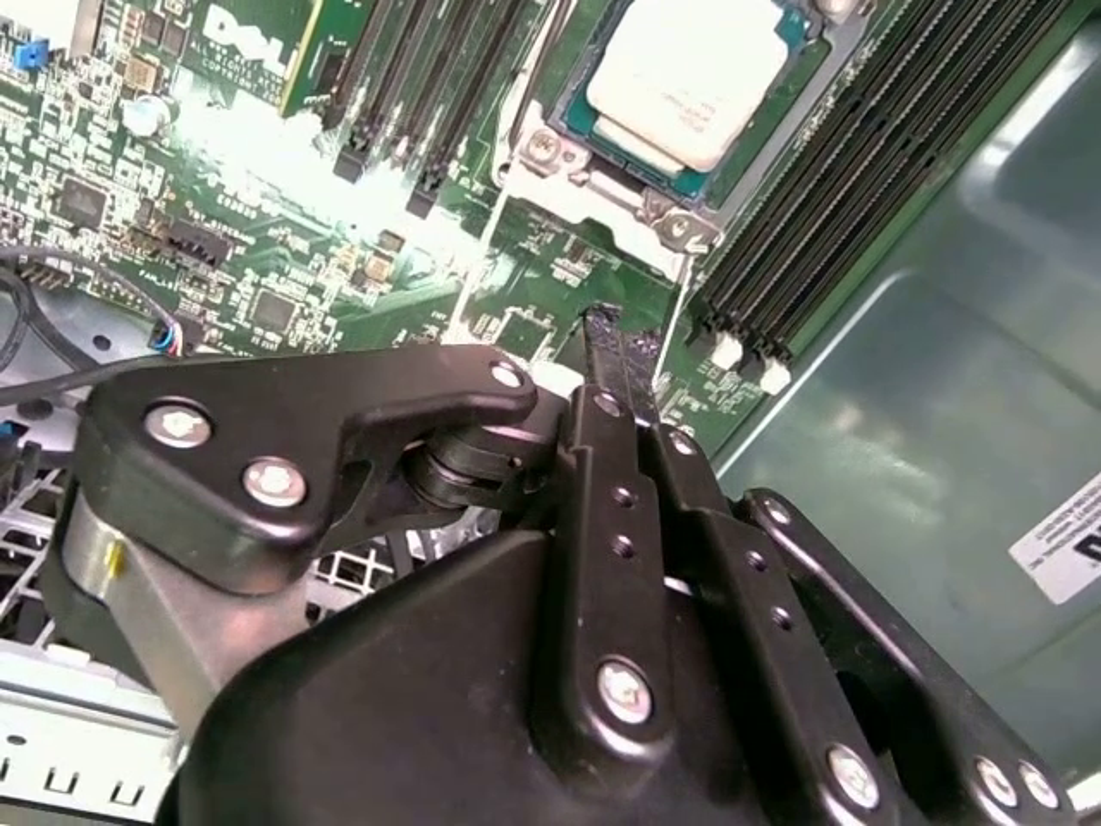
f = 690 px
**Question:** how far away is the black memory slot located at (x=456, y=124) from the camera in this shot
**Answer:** It's about 0.187 meters away.

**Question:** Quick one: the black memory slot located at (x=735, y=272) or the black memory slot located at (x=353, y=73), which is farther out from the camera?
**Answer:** The black memory slot located at (x=735, y=272) is farther.

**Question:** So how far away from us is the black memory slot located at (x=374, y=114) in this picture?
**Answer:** Depth: 0.180 meters.

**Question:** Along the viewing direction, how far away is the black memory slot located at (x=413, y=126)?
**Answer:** 0.183 meters or so.

